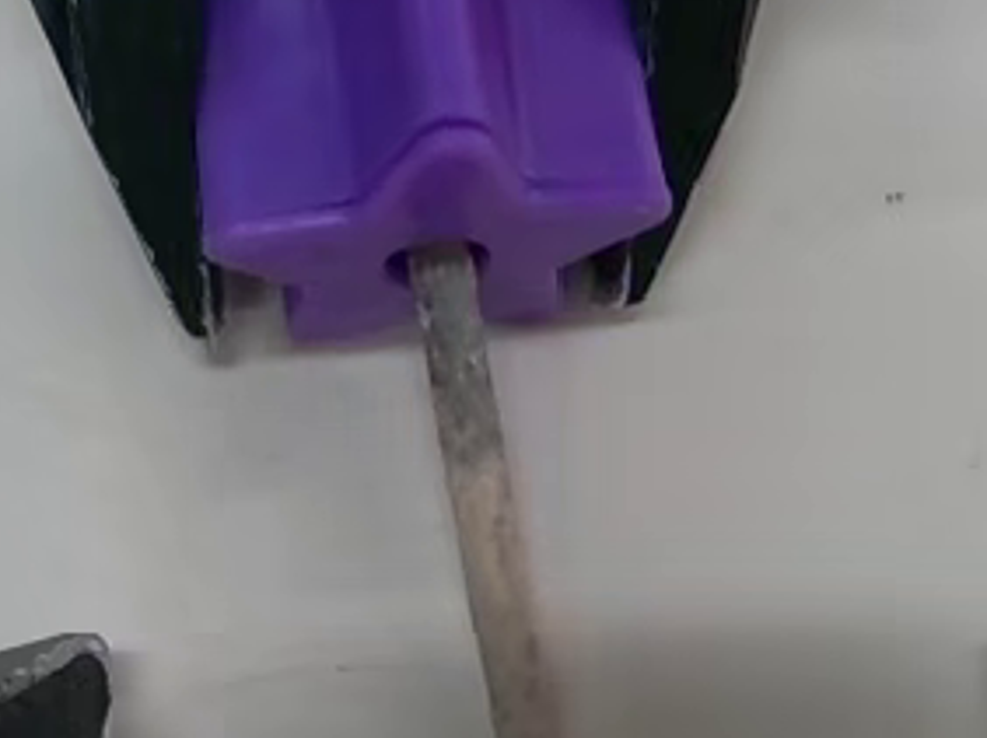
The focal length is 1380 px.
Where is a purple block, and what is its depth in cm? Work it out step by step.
Pixel: (421, 78)
Opposite edges: (206, 69), (627, 27)
Size in pixels = √((627 − 206)² + (69 − 27)²) = 423 px
Real size ≈ 3.0 cm
Depth = focal length × real size / size in pixels = 1380 × 3.0 / 423 = 9.8 cm
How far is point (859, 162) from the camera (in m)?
0.12
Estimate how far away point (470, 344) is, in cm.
10.6
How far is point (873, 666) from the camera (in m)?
0.11
